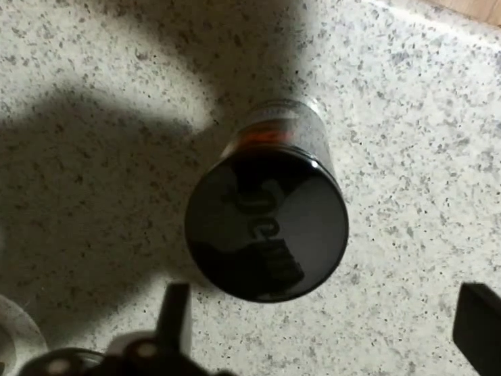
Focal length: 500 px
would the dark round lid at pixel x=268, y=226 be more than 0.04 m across yep
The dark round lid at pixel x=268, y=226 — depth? roughly 23.0 cm
